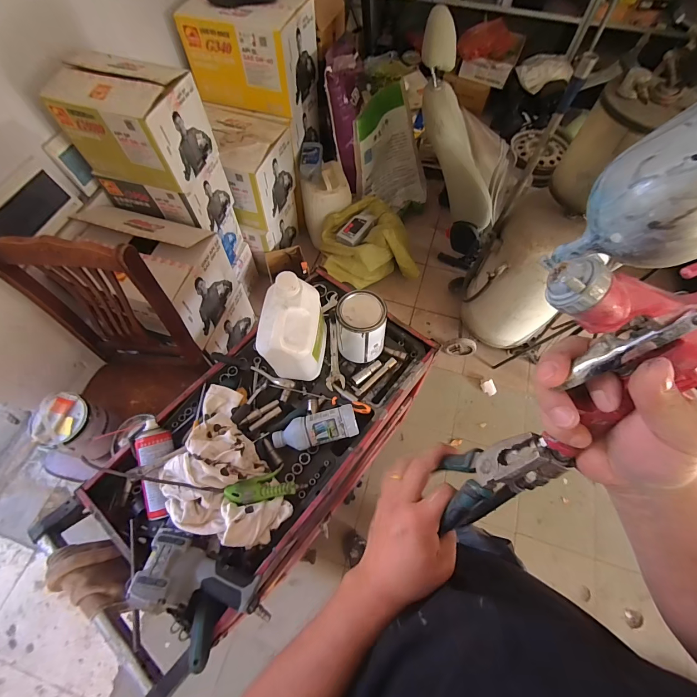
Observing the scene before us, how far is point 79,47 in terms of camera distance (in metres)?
1.105

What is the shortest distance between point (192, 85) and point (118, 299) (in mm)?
684

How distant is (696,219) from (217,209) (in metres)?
1.429

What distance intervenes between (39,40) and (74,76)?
0.187 metres

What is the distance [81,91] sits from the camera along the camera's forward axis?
949 mm

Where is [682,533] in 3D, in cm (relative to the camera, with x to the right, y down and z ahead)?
(24.8, 13.7, 25.2)

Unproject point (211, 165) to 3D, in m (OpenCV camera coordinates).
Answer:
(-0.490, -0.655, 1.217)

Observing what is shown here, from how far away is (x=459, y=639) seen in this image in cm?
27.0

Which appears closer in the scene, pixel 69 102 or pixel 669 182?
pixel 669 182

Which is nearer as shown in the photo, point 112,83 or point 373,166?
point 112,83

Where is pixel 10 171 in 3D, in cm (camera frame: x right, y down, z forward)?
(-101.9, -53.3, 102.7)

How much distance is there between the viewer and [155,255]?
1.153m

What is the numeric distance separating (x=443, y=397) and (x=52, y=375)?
1.515 metres

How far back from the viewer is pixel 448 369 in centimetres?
166.4

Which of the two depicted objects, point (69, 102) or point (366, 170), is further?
point (366, 170)

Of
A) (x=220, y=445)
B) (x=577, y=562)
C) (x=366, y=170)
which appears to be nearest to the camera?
(x=220, y=445)

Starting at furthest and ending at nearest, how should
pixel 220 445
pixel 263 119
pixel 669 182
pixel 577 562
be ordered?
pixel 263 119 > pixel 577 562 > pixel 220 445 > pixel 669 182

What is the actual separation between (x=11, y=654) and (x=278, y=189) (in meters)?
1.998

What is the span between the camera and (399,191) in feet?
6.715

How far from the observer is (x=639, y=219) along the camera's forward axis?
0.600ft

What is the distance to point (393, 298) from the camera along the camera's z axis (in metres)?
1.860

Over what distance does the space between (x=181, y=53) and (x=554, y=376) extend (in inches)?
73.89

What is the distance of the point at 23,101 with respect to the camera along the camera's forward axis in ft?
3.299
